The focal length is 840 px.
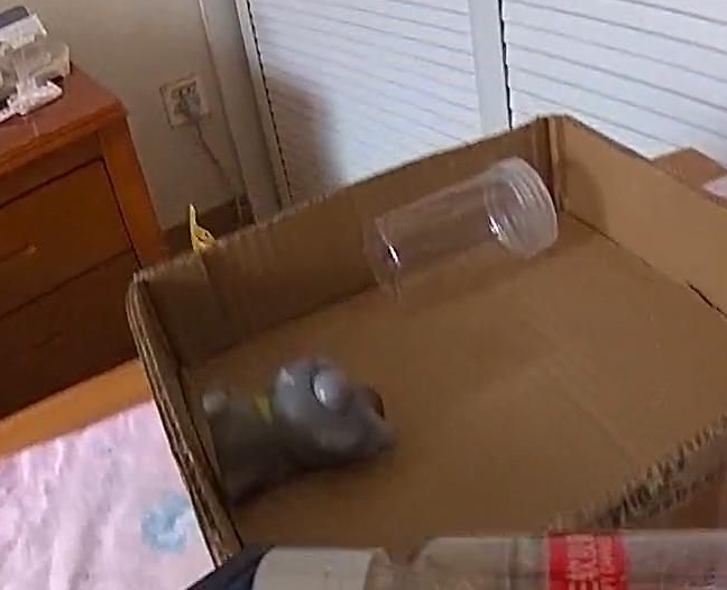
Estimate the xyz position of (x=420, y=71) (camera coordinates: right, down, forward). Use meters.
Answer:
(0.066, -0.288, 1.055)

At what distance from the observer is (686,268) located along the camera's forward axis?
388 millimetres

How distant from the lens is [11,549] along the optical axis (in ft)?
1.214

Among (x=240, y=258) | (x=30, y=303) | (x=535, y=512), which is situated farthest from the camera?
(x=30, y=303)

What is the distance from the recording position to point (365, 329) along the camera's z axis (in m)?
0.429

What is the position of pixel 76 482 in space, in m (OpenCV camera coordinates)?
(-0.148, 0.090, 0.399)

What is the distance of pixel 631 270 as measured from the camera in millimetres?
418

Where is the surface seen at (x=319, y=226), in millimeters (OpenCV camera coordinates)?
(-23, -35, 432)

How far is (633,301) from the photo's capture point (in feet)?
1.306

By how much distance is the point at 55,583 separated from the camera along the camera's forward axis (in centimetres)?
34.8

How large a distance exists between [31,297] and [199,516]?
0.963 metres

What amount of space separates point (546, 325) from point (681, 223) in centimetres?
8.2

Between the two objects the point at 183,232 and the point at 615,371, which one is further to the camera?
the point at 183,232

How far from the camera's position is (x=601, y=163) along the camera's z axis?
42.7cm

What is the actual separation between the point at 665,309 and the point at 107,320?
98.5 cm

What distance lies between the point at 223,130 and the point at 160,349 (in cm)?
131.1

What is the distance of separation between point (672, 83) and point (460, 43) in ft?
1.115

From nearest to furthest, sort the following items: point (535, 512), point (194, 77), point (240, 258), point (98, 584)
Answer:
point (535, 512)
point (98, 584)
point (240, 258)
point (194, 77)

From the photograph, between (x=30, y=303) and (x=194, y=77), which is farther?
(x=194, y=77)

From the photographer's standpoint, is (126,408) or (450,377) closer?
(450,377)

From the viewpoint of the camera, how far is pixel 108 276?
46.64 inches

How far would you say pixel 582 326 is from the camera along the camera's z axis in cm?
39.2

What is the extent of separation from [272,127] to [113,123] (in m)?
0.530
